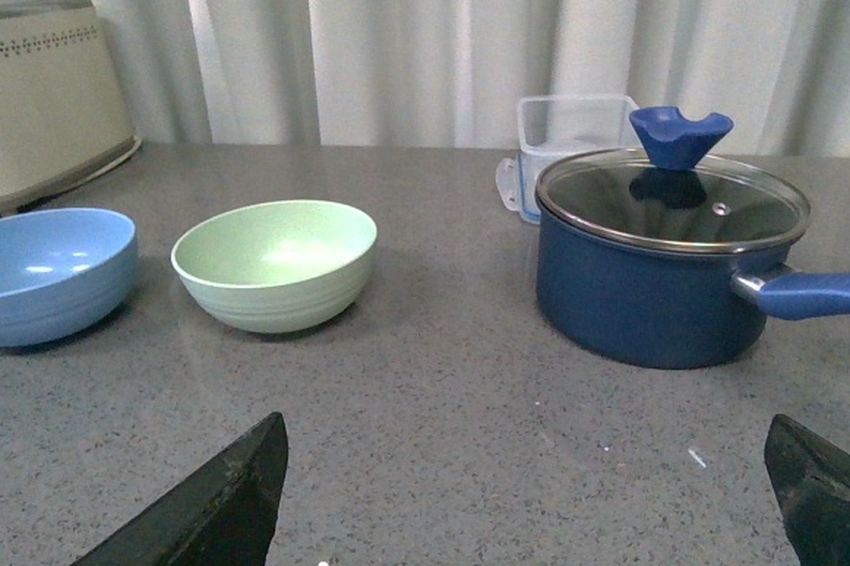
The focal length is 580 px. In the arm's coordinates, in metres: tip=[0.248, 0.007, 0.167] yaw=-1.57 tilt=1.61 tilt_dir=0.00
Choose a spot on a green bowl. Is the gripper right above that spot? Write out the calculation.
Green bowl: at (274, 262)
Where the gripper would land: below the picture
Error right in the picture ≈ -0.162 m
Error up in the picture ≈ 0.333 m
Picture right, in the arm's axes = (cos(yaw), sin(yaw)) = (cos(-1.57), sin(-1.57)) = (0.001, -1.000)
Picture up, in the arm's axes = (-sin(yaw), cos(yaw)) = (1.000, 0.001)
Move = error right × picture right + error up × picture up = -0.162 × (0.001, -1.000) + 0.333 × (1.000, 0.001) = (0.333, 0.162) m
New position = tip + move = (0.248, 0.007) + (0.333, 0.162) = (0.581, 0.169) m
Length of the move = √(0.333² + 0.162²) = 0.370 m
Lined up (within 0.02 m)? 0.370 ≥ 0.02, so no
